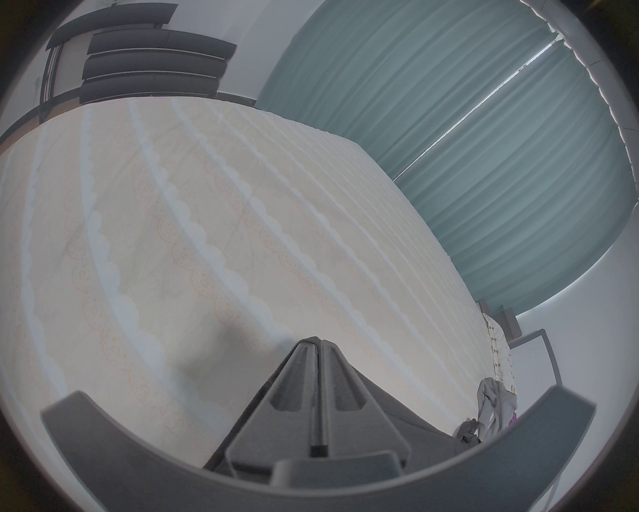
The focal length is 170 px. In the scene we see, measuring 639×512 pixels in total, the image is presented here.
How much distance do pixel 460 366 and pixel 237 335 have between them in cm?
52.0

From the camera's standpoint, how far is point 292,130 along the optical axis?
41.4cm

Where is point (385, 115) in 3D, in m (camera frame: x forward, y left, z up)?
(1.021, -0.494, 1.044)

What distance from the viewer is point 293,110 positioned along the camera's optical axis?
1353 millimetres

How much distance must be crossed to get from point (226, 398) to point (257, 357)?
0.121 ft

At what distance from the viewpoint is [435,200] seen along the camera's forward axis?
43.22 inches

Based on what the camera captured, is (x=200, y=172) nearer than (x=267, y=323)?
No

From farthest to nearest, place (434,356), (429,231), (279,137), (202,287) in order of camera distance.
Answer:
(429,231) > (279,137) > (434,356) > (202,287)

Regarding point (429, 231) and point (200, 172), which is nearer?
point (200, 172)

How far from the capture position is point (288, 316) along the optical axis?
0.479 feet

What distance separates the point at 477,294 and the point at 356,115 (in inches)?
72.77

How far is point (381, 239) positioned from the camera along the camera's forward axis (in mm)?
350

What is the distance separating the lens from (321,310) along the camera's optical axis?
0.171 m

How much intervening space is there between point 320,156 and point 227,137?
0.820 feet

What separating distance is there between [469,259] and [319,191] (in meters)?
1.469

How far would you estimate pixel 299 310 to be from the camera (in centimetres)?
15.6

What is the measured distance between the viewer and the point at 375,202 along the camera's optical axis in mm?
466

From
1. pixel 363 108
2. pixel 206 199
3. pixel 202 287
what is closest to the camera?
pixel 202 287

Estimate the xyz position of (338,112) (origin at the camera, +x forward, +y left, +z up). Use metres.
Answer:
(1.177, -0.155, 1.188)

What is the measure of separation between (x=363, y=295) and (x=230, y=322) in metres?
0.164

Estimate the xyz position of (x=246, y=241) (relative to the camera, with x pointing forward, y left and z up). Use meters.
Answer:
(0.159, 0.070, 0.014)

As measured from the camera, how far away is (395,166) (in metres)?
1.149

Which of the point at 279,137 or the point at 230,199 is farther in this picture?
the point at 279,137
